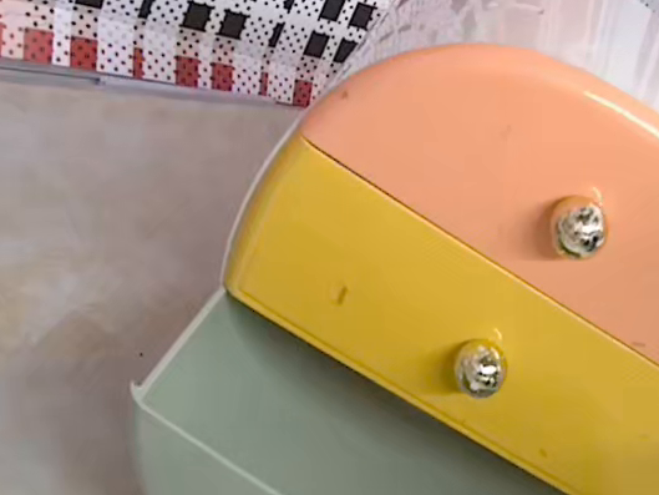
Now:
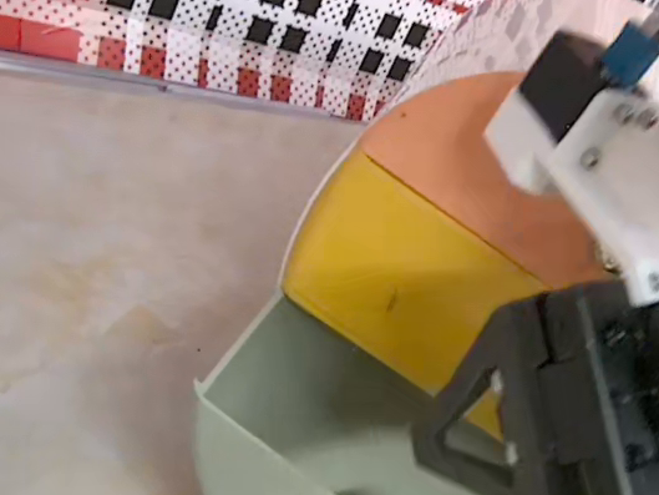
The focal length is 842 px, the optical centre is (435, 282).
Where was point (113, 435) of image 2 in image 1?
[51, 451]
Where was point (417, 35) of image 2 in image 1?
[363, 16]
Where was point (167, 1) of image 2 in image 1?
out of view
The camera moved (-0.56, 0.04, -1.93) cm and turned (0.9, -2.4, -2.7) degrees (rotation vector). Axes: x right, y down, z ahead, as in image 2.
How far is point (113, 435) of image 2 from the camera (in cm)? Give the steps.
Same point in image 1: (51, 451)
Lens distortion: small, but non-square pixels can throw off triangulation
Estimated depth: about 40.9 cm
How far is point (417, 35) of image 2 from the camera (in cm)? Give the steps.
Same point in image 1: (363, 16)
Lens distortion: small, but non-square pixels can throw off triangulation
Estimated depth: about 75.4 cm
